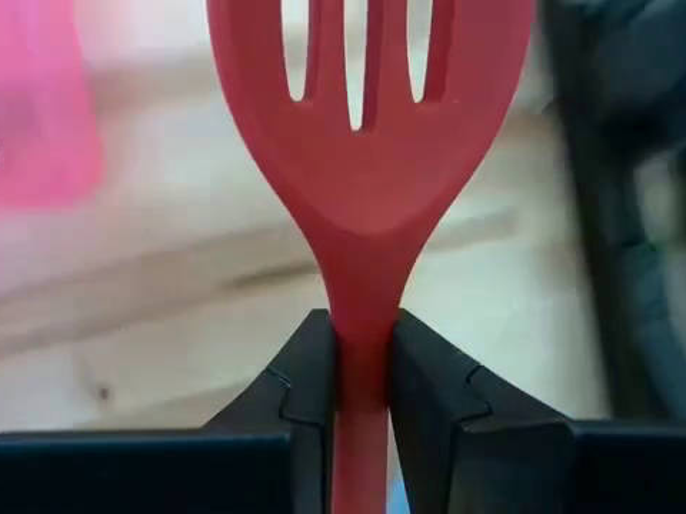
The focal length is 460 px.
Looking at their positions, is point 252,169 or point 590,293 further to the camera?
point 590,293

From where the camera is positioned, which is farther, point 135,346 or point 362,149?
point 135,346

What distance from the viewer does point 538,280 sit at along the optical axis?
0.659 feet

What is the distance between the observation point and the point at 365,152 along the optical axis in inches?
3.31

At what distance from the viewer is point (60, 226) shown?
0.168 meters

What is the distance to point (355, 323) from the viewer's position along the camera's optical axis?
91 mm

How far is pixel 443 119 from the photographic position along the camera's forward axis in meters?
0.085

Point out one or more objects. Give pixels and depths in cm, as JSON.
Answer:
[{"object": "red slotted spatula", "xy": [370, 130], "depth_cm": 8.4}]

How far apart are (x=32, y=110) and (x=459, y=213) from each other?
16.8cm

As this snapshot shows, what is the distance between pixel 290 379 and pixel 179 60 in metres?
0.146

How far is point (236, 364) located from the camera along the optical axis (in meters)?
0.184

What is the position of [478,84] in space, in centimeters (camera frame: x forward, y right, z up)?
(8.5, 2.5, 3.1)

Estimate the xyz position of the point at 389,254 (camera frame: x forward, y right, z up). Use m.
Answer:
(0.089, 0.009, 0.000)

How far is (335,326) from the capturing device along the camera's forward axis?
0.304ft

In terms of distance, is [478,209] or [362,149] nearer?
[362,149]

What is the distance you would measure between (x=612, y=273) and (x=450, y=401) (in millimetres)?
162

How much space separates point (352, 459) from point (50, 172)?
0.147 meters

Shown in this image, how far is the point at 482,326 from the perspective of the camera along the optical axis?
199 millimetres
